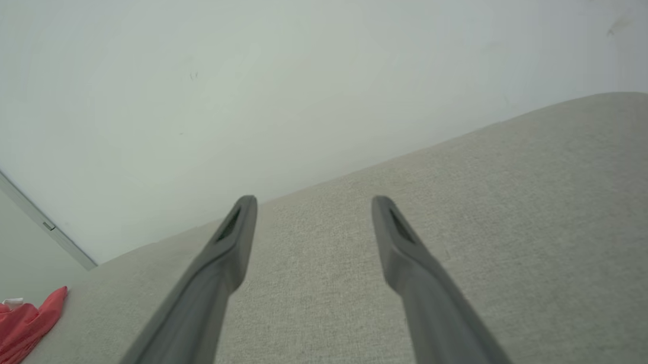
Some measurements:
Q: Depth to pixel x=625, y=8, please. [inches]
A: 18.9 inches
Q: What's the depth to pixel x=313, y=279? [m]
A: 0.293 metres
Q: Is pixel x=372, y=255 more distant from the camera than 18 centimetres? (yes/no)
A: yes
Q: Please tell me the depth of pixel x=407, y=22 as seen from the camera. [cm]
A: 51.5 centimetres
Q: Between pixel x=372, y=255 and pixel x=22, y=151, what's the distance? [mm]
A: 938 millimetres
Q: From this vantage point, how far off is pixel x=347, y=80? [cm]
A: 56.7 centimetres
